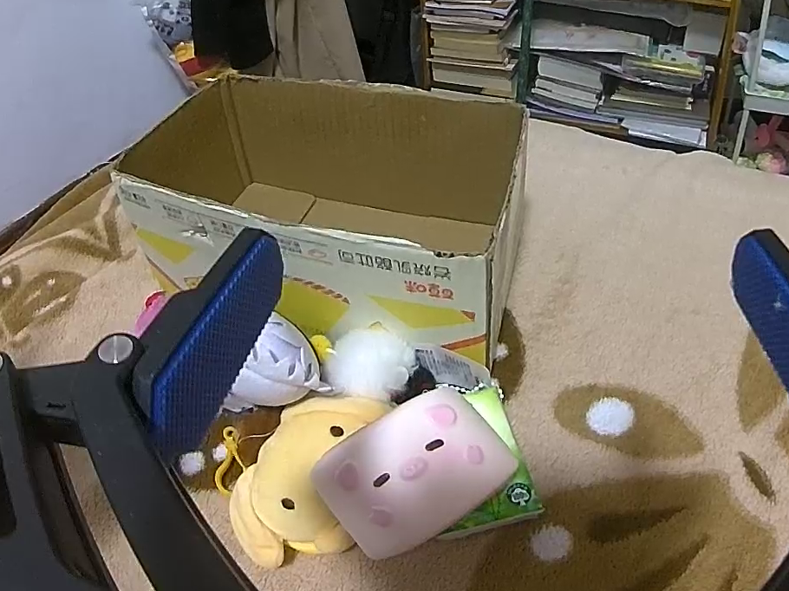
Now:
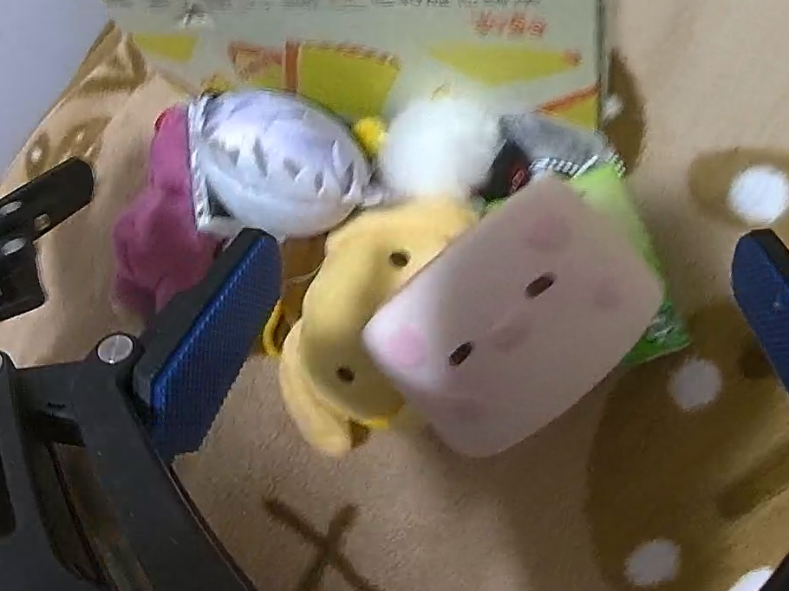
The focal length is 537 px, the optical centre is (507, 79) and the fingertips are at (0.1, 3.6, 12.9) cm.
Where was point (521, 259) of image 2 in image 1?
[424, 427]
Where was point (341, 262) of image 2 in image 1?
[292, 428]
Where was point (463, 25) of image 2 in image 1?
[397, 286]
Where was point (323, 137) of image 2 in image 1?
[294, 342]
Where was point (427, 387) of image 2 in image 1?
[354, 502]
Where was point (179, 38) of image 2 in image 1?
[178, 244]
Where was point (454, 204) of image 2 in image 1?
[379, 402]
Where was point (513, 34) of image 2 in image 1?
[430, 296]
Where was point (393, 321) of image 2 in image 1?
[333, 458]
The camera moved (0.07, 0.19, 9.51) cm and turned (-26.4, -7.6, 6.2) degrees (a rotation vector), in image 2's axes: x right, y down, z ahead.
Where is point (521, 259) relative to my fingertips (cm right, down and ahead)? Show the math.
Same point in image 1: (424, 427)
Lens distortion: too large to triangulate
Depth ≈ 12.8 cm
Right of the camera ≈ 0.3 cm
Down from the camera ≈ 4.5 cm
From the fingertips = (right, down, depth) - fingertips = (0.3, 4.5, 12.8) - (0.1, 3.6, 12.9) = (0.2, 0.9, -0.1) cm
Between the fingers? yes
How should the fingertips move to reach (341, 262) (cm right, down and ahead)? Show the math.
Same point in image 1: (292, 428)
Lens distortion: too large to triangulate
Depth ≈ 18.2 cm
Right of the camera ≈ -6.1 cm
Down from the camera ≈ 6.7 cm
From the fingertips = (right, down, depth) - fingertips = (-6.1, 6.7, 18.2) - (0.1, 3.6, 12.9) = (-6.2, 3.1, 5.3) cm
Between the fingers? no
